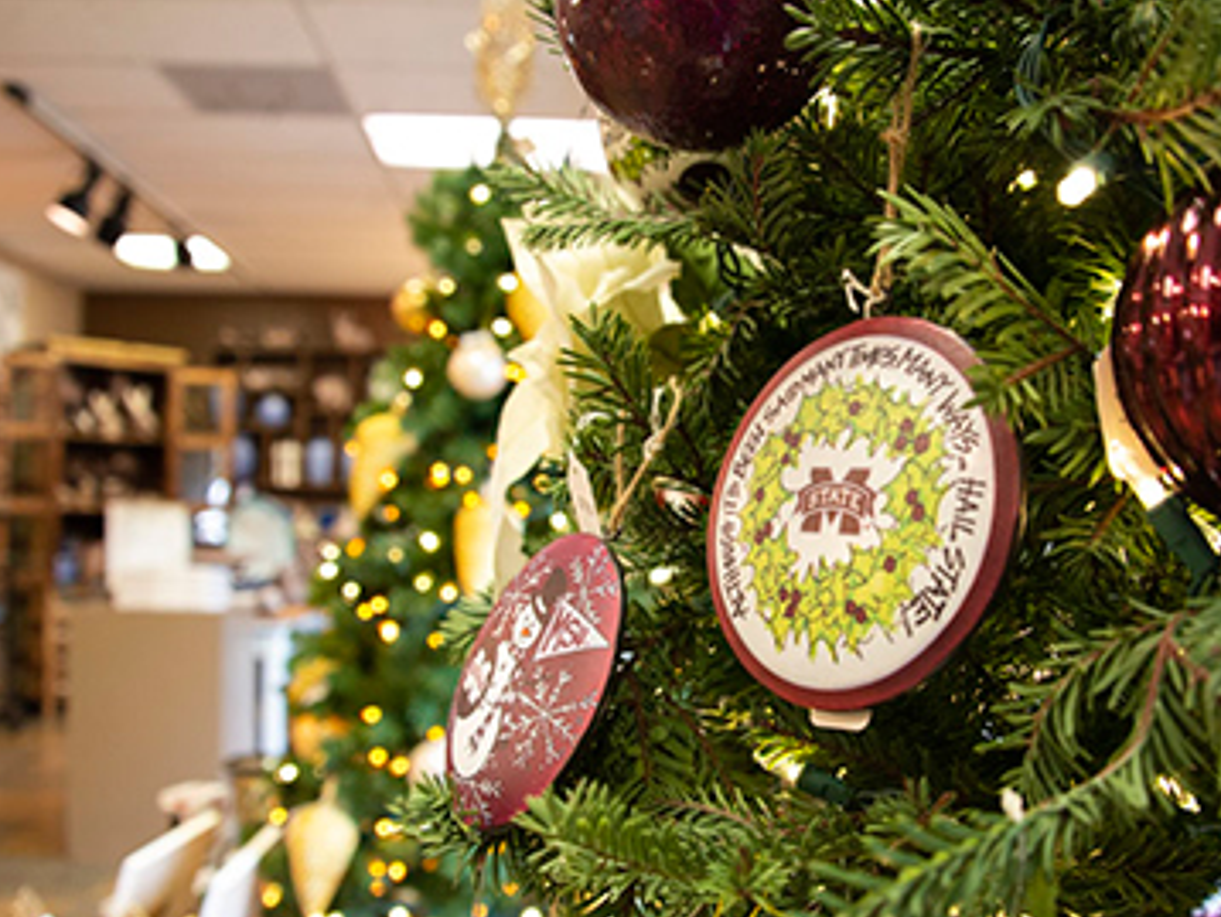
The ornament with msu logo at x=861, y=516 has a width of 0.101 m.
The scene depth at the ornament with msu logo at x=861, y=516 is 0.418 m.
